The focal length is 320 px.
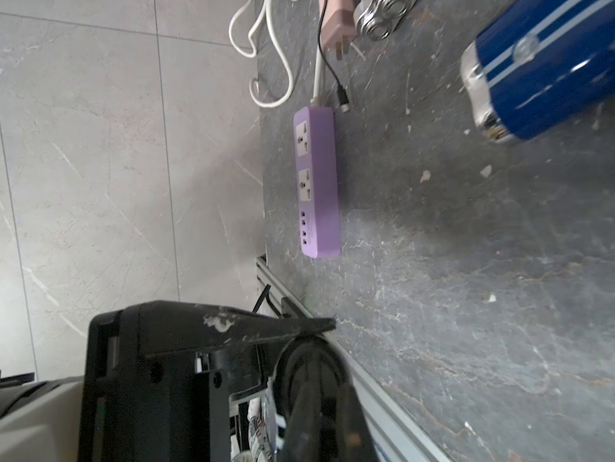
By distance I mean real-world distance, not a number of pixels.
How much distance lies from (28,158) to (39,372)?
37.6cm

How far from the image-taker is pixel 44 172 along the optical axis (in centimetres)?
62.5

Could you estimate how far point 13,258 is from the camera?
2.071ft

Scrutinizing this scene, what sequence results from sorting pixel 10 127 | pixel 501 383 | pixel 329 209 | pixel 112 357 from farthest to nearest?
pixel 10 127, pixel 329 209, pixel 501 383, pixel 112 357

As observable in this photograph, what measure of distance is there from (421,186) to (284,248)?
1.224 ft

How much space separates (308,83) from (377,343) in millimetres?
309

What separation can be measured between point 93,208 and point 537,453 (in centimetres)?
74.1

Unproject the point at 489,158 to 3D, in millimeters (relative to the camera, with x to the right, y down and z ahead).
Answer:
(110, -41, 184)

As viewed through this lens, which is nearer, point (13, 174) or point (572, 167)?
point (572, 167)

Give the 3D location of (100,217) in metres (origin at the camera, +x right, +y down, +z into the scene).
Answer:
(-0.398, -0.027, 0.668)

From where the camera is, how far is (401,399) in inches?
11.54

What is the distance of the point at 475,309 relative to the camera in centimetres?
20.5

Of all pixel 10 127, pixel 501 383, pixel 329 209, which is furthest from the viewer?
pixel 10 127

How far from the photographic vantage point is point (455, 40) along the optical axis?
0.198 meters

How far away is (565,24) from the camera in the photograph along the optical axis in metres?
0.113

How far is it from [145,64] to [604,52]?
731mm

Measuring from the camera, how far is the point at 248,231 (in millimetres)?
774

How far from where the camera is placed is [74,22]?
603 mm

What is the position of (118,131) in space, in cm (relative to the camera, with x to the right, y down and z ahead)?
(-36.3, -18.1, 65.3)

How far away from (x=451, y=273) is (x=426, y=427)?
12.9 centimetres

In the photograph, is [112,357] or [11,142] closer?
[112,357]

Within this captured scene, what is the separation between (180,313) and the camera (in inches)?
5.30

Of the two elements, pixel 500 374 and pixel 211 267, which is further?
pixel 211 267
